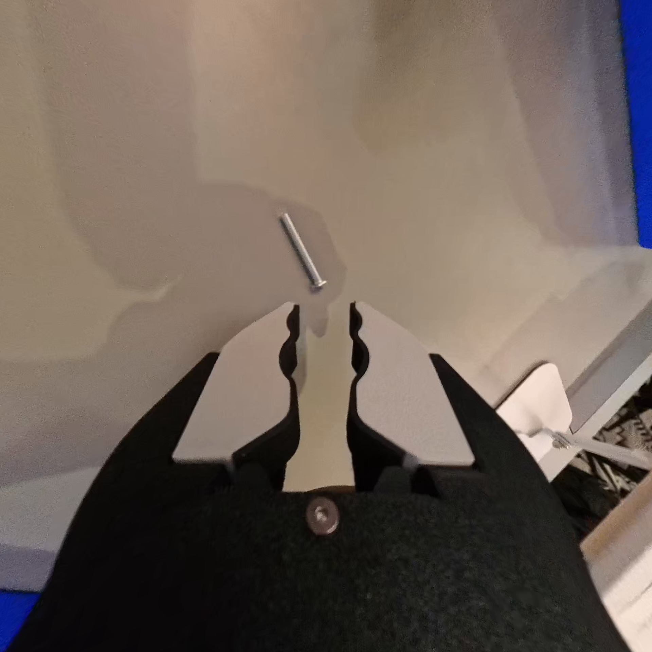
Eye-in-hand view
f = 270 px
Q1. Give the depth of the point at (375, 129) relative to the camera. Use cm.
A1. The camera is 14.6 centimetres from the point at (375, 129).

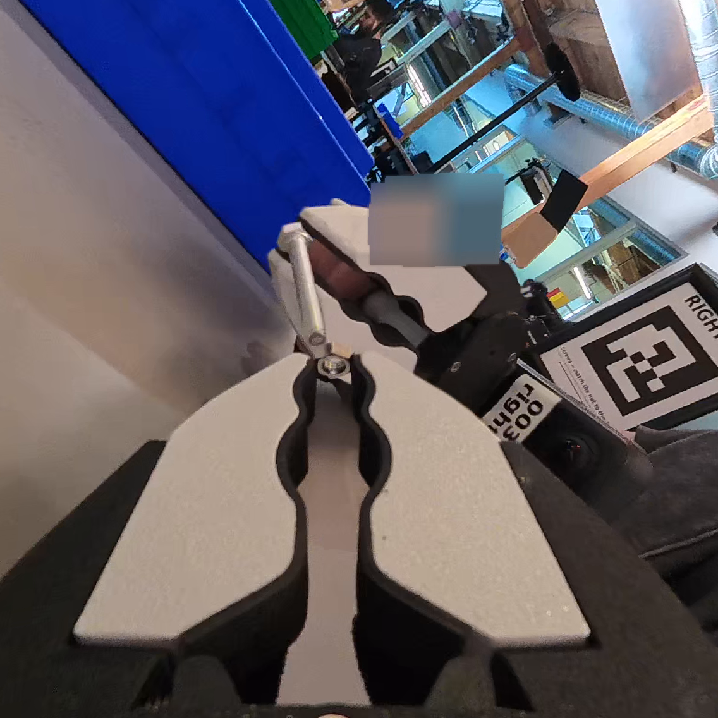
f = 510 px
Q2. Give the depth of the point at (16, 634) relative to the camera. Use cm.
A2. The camera is 5.8 centimetres from the point at (16, 634).

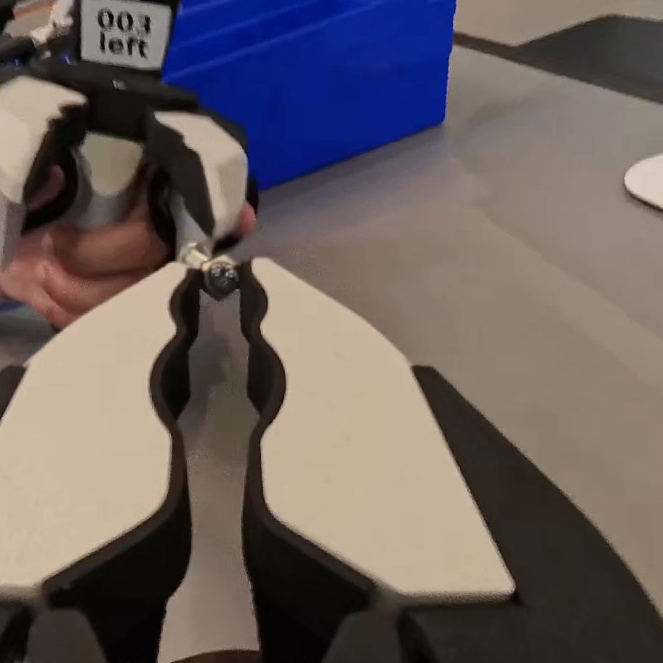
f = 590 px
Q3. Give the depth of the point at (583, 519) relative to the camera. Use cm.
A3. The camera is 7.9 centimetres from the point at (583, 519).

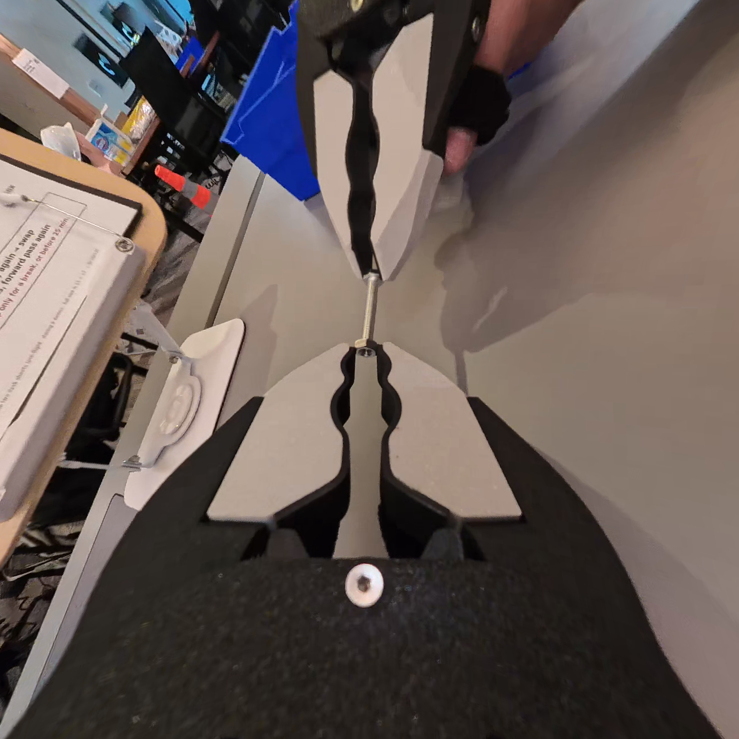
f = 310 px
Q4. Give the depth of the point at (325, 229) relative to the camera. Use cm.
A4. The camera is 33.9 centimetres from the point at (325, 229).

